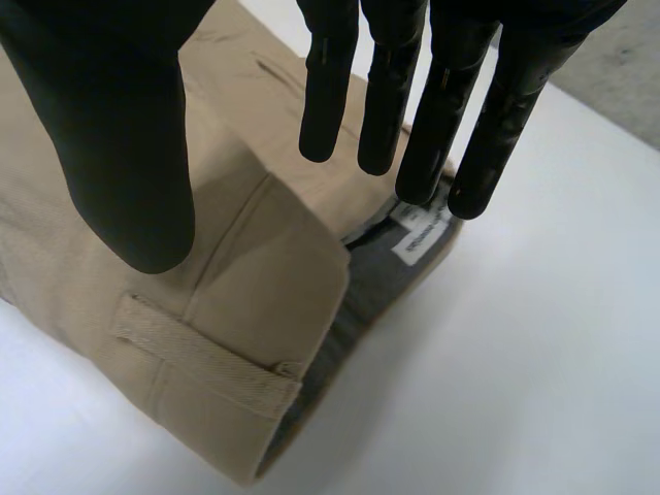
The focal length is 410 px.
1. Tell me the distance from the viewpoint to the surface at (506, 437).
12.3 inches
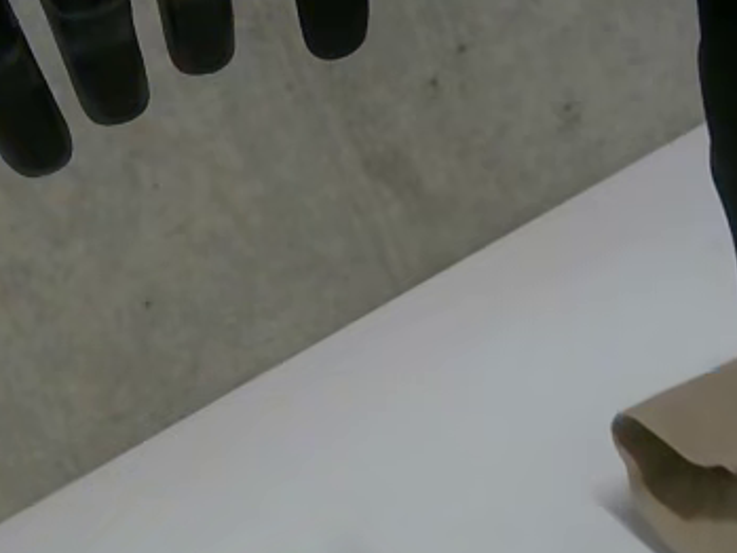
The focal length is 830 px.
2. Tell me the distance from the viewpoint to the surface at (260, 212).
27.7 inches
